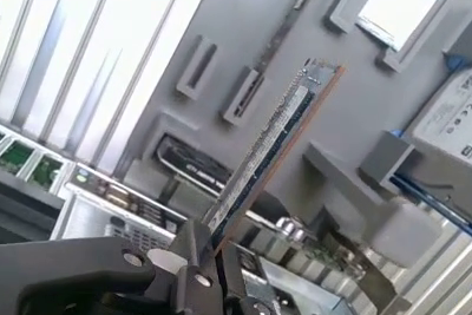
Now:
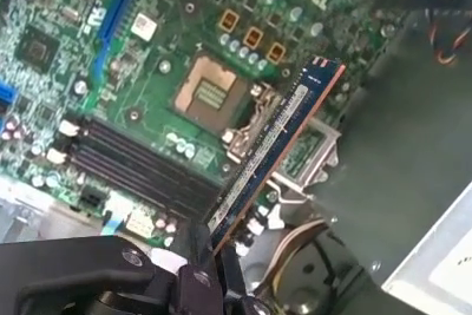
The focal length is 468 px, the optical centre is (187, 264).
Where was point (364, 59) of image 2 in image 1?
hidden
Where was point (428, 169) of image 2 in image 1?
out of view
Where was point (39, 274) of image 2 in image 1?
on the gripper
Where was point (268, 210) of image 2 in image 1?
out of view
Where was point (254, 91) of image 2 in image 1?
out of view
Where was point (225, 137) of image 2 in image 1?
out of view
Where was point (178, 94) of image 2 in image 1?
out of view
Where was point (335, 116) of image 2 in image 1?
out of view
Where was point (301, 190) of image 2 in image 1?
out of view
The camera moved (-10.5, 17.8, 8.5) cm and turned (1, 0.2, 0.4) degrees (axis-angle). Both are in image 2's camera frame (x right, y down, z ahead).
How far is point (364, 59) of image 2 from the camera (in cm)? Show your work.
Same point in image 1: hidden, so can't triangulate
Estimated depth ~ 31.3 cm
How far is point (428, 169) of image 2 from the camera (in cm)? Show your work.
Same point in image 1: out of view, so can't triangulate
Estimated depth ~ 23.6 cm
